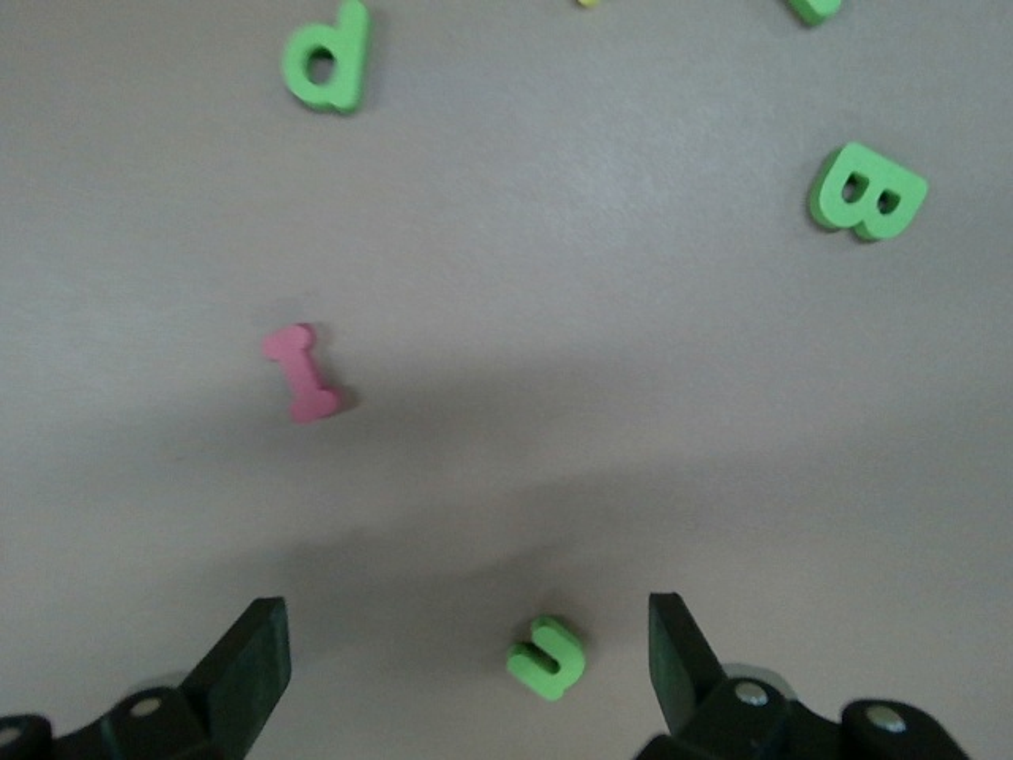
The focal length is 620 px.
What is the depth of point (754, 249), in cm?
20.7
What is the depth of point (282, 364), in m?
0.208
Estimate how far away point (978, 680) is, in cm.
22.8
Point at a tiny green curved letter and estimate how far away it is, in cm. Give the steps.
Position in the image: (546, 656)
Edge pixels: (529, 640), (574, 685)
Apparent span = √((574 − 529)² + (685 − 640)²) = 64 px
Real span ≈ 2.2 cm
Distance from the camera = focal length × real span / apparent span = 620 × 2.2 / 64 = 21.3 cm
